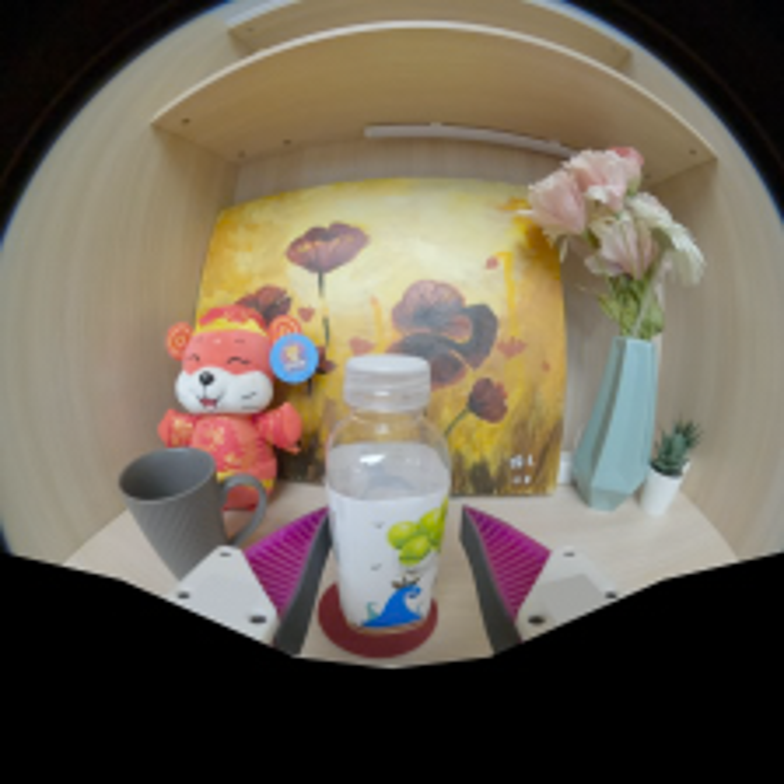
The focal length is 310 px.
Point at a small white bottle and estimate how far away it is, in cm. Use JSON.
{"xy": [386, 467], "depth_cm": 12.6}
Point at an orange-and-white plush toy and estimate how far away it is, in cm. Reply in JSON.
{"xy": [225, 386], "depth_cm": 26.1}
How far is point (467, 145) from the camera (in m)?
0.34
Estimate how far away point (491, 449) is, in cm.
32.6
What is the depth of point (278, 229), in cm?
35.7
